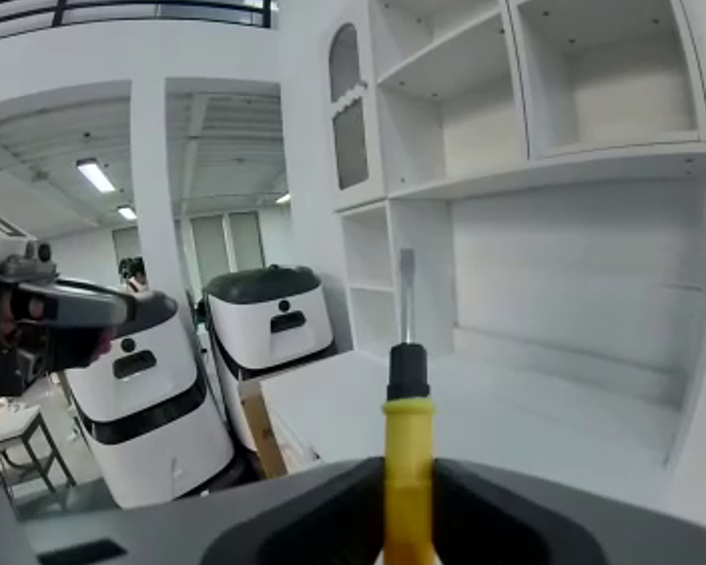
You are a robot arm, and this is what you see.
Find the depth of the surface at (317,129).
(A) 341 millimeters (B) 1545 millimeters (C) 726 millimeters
(B) 1545 millimeters
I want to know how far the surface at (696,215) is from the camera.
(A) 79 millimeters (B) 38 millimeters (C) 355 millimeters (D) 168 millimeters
(C) 355 millimeters
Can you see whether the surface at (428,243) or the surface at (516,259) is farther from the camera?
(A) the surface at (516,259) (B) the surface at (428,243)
(B) the surface at (428,243)
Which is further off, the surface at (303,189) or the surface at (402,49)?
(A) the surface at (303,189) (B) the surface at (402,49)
(A) the surface at (303,189)
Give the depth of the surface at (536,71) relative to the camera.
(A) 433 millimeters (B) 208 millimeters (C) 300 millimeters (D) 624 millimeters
(A) 433 millimeters
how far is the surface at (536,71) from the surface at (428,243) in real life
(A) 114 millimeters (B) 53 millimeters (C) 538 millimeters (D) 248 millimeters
(C) 538 millimeters
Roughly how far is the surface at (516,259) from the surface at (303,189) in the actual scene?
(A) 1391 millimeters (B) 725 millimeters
(A) 1391 millimeters
